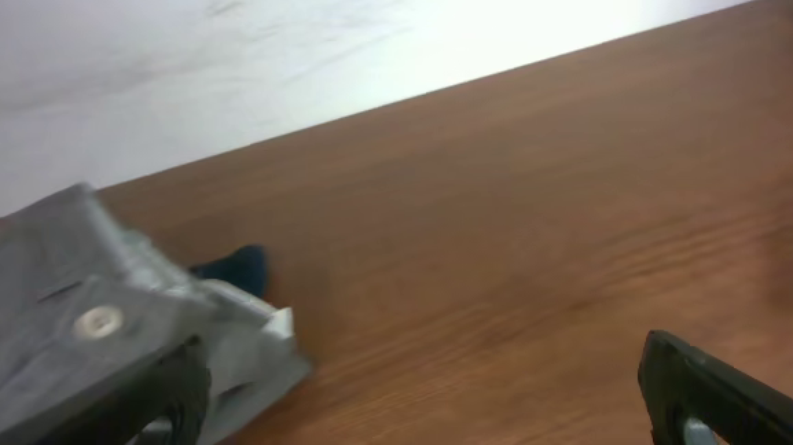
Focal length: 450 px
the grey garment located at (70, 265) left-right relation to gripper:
Left.
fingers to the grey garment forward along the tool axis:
0.165 m.
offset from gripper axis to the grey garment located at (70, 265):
0.230 m to the left, then 0.092 m down.
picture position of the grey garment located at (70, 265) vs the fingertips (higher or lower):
Higher.
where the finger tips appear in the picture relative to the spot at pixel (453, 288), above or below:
Below.
